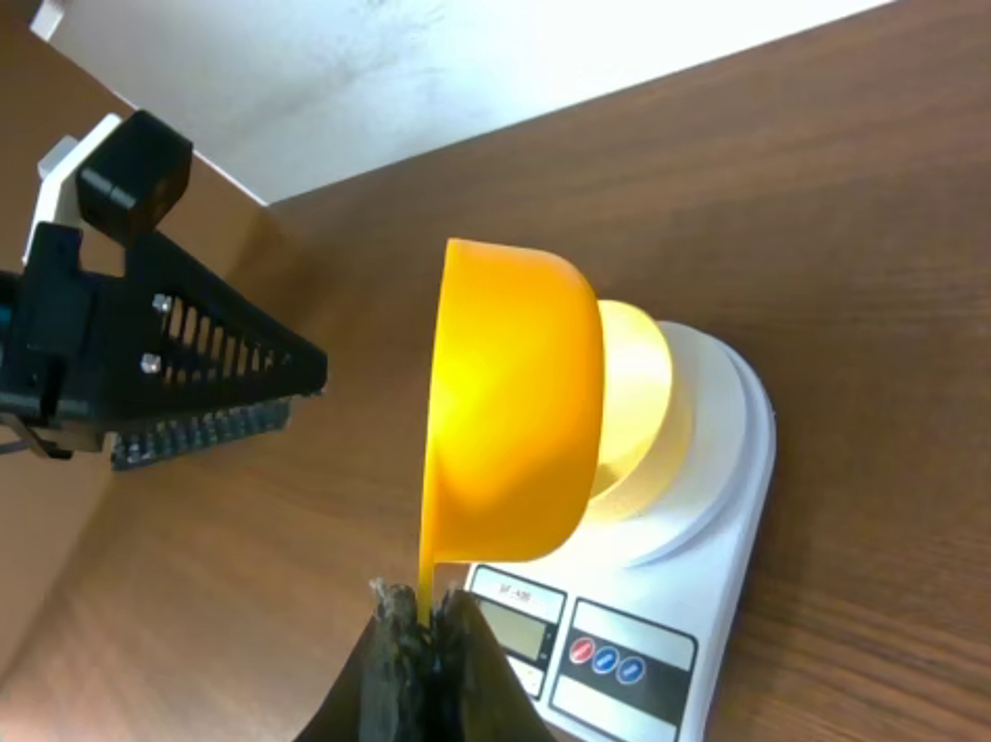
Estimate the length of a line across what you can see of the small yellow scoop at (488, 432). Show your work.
Physical span ≈ 2.6 cm
Opposite edges: (429, 429), (598, 440)
Span in the image = √((598 − 429)² + (440 − 429)²) = 169 px
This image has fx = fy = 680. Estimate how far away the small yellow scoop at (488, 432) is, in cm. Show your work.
Distance from the camera = focal length × physical span / span in the image = 680 × 2.6 / 169 = 10.5 cm
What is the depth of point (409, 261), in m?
0.686
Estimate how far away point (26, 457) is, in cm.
87.8
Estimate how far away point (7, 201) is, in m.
0.866
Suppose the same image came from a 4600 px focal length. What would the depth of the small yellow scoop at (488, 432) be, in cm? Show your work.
Distance from the camera = focal length × physical span / span in the image = 4600 × 2.6 / 169 = 70.8 cm
